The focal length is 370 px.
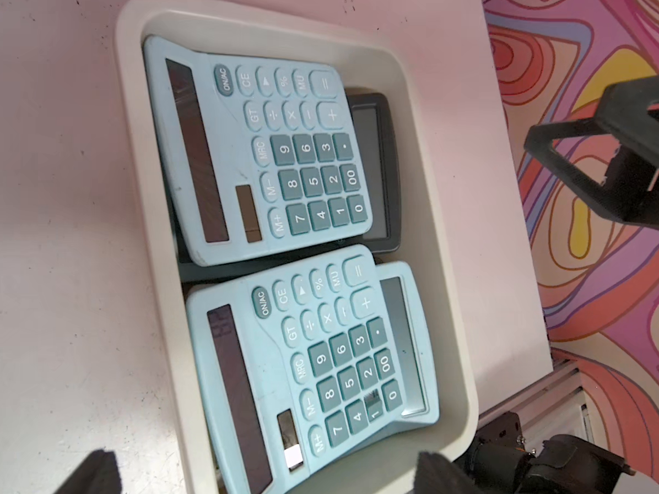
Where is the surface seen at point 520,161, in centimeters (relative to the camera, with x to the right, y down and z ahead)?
(34.0, -14.4, 72.4)

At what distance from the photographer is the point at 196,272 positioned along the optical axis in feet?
0.642

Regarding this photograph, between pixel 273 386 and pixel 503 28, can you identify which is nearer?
pixel 273 386

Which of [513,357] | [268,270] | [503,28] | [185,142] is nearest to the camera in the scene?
[185,142]

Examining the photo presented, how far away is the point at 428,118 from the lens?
0.543 m

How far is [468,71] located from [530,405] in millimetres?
488

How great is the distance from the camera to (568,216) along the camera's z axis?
2.209 ft

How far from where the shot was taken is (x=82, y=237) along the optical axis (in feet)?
0.878

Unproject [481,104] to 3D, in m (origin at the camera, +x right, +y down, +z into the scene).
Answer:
(0.235, -0.208, 0.626)

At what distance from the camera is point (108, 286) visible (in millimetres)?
273

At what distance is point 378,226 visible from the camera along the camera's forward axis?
28.4 centimetres

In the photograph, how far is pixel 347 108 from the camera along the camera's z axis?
278mm

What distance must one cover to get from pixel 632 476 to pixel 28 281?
1.843 ft

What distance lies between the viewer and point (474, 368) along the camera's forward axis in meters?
0.524

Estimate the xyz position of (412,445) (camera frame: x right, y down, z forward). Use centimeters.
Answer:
(5.8, 13.3, 26.6)

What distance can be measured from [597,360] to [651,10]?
48.5 centimetres

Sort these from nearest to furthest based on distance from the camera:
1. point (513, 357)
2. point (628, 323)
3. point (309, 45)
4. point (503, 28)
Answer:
point (309, 45), point (513, 357), point (628, 323), point (503, 28)

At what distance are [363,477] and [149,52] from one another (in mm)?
263

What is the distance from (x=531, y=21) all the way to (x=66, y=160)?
0.746m

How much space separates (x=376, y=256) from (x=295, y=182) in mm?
96

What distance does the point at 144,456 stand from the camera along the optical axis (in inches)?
10.63

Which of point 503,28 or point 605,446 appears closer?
point 605,446
